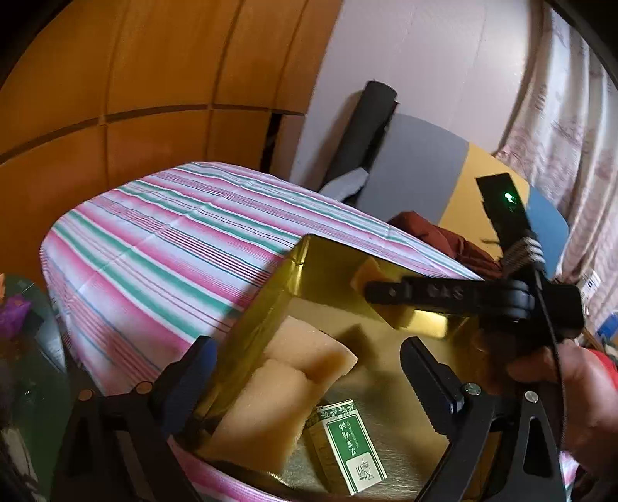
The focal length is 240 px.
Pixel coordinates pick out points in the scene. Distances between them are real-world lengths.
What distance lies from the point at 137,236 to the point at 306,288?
0.835 ft

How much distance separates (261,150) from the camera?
3.268ft

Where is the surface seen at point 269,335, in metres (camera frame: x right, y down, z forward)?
(-0.037, 0.064, 0.225)

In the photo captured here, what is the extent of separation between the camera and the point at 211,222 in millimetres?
351

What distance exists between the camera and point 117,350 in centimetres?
15.3

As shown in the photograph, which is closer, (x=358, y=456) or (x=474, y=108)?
(x=358, y=456)

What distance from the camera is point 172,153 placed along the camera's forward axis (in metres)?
0.558

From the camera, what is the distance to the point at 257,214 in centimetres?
40.5

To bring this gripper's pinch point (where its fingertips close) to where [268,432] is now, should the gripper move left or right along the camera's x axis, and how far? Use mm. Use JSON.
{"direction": "left", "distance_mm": 19}

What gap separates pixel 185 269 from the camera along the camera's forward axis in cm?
25.8

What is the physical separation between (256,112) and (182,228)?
29.79 inches

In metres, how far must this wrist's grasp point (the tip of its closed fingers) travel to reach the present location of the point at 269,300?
0.108

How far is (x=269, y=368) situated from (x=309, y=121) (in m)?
1.424

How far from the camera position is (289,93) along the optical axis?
0.902m

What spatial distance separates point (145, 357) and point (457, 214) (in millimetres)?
1100

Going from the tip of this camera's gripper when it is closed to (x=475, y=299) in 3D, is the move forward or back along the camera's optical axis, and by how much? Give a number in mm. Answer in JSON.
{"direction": "back", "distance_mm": 28}

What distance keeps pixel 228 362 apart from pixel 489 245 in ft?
3.657

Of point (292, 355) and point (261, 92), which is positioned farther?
point (261, 92)

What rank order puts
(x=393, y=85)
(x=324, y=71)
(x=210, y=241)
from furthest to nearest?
(x=324, y=71)
(x=393, y=85)
(x=210, y=241)

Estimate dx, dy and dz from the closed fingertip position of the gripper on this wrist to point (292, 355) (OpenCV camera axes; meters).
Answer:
(-0.009, 0.020, 0.014)

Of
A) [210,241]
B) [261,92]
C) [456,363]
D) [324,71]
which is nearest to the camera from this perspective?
[456,363]

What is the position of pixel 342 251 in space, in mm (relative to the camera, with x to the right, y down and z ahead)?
(46, -24, 300)

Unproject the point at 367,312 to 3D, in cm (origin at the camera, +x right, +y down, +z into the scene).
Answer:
(7.4, 5.2, 28.4)

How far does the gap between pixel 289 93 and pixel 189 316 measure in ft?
3.718

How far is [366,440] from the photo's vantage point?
0.128 metres

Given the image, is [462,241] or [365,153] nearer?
[462,241]

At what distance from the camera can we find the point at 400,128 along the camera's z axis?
855 mm
